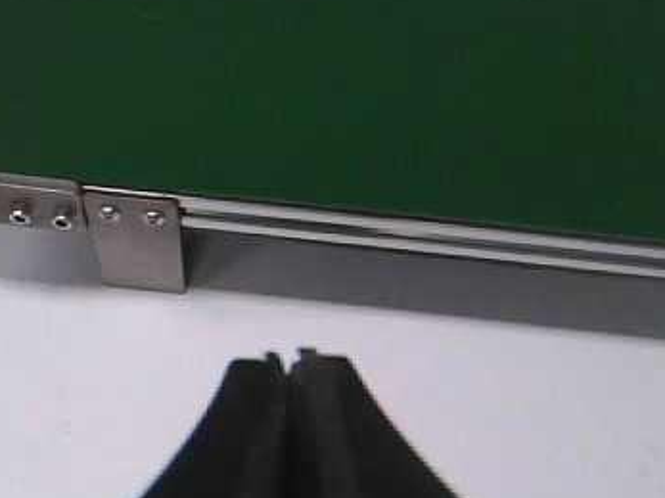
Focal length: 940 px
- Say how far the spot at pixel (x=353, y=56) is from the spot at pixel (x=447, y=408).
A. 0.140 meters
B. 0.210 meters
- A.
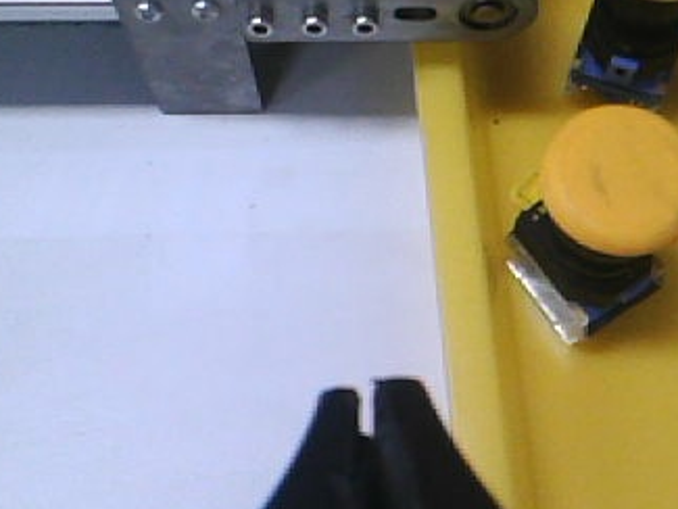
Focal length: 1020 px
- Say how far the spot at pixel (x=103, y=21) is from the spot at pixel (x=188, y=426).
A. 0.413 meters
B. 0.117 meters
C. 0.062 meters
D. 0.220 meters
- B.
